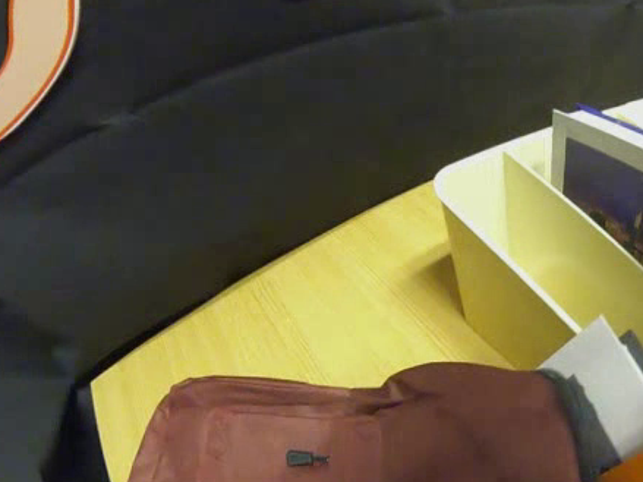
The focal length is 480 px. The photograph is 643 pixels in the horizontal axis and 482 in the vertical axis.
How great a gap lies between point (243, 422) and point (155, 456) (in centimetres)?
8.9

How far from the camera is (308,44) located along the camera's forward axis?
436 mm

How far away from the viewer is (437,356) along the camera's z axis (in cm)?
43.8

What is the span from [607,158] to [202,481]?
42.0 centimetres

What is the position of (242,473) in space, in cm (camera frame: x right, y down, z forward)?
(-7.5, 18.7, 31.2)

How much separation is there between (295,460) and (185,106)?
0.365 m

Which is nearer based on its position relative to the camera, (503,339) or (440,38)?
(503,339)

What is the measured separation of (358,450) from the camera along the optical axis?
0.294 meters

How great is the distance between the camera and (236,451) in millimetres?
327

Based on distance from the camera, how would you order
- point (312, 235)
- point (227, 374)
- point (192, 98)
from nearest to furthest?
point (192, 98) < point (227, 374) < point (312, 235)

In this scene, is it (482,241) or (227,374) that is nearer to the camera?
(482,241)

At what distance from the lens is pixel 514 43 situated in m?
0.532

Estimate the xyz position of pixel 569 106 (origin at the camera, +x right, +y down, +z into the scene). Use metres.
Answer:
(0.372, -0.275, 0.667)

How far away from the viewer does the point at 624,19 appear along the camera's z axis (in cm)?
55.2

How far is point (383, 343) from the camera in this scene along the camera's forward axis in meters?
0.477

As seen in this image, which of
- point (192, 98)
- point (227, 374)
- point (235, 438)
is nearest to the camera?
point (235, 438)

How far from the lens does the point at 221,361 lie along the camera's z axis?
54.6 centimetres

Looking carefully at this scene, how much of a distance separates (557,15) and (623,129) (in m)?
0.360

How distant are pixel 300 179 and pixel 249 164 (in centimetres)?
7.5

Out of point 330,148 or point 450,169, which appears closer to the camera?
point 450,169

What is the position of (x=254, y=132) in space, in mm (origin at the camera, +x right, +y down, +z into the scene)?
(-80, -131, 487)

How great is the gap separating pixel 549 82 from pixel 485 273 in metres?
0.442

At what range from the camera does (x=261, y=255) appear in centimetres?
61.8
